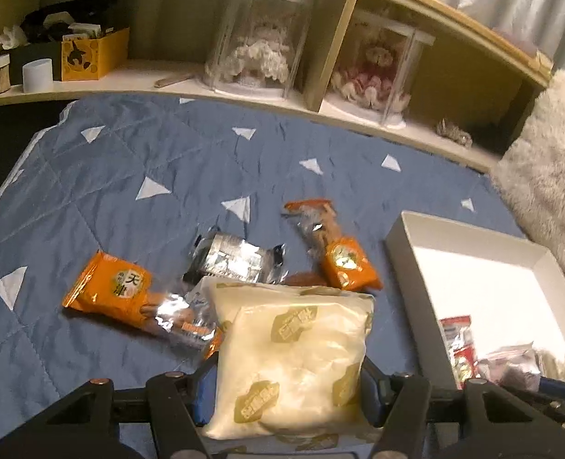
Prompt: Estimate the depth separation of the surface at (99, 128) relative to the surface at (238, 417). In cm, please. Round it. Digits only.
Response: 31

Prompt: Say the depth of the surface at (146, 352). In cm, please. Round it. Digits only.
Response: 23

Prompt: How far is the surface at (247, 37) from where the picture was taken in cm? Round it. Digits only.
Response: 55

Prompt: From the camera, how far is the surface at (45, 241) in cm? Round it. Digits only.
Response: 27

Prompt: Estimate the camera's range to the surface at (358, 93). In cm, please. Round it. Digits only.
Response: 63

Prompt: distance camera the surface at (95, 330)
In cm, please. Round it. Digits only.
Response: 23

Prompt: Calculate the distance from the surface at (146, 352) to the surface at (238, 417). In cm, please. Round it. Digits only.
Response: 16

